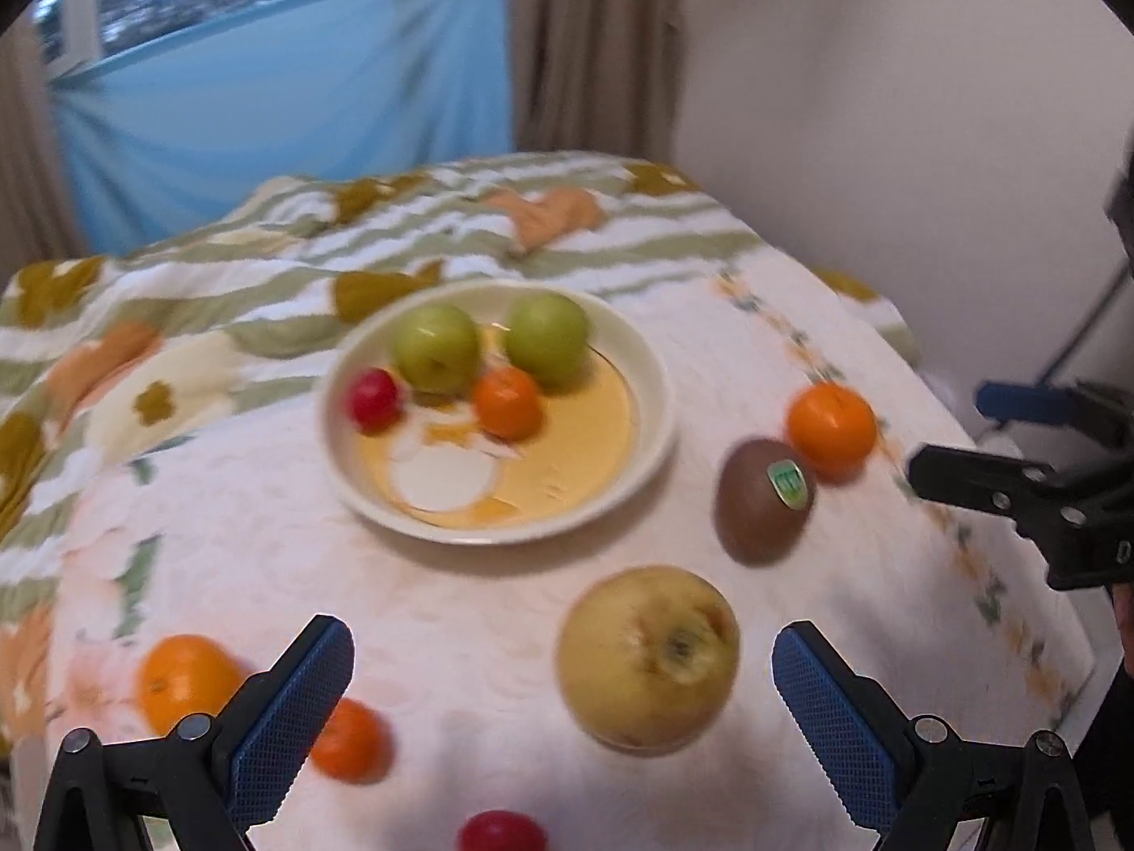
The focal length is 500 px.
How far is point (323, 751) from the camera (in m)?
0.15
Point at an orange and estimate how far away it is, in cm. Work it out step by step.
Pixel: (508, 405)
Edge pixels: (499, 369), (516, 439)
Size in the image = sqrt((516 - 499)^2 + (439 - 369)^2) = 72 px
True size: about 3.9 cm
Depth = focal length * true size / size in the image = 500 * 3.9 / 72 = 27.1 cm
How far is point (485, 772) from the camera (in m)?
0.18
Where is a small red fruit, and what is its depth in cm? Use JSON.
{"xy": [373, 401], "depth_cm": 26.0}
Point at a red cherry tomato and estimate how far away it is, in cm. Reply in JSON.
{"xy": [499, 844], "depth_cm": 14.0}
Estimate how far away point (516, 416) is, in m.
0.26
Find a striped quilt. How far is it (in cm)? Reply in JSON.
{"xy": [158, 357], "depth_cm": 52.9}
